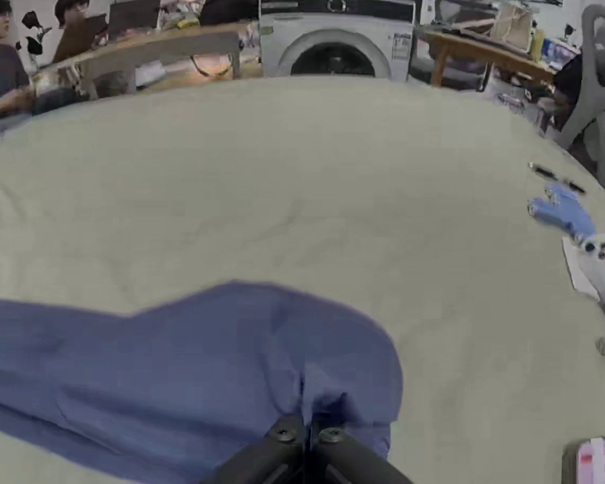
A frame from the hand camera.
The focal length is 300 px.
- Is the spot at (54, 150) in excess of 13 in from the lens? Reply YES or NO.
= YES
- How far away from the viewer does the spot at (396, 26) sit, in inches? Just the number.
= 37.3
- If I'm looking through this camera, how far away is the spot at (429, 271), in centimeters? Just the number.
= 25.1
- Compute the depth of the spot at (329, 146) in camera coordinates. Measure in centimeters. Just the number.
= 42.8
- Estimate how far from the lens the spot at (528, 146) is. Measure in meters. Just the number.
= 0.521
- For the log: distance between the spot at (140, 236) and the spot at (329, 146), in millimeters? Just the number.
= 281
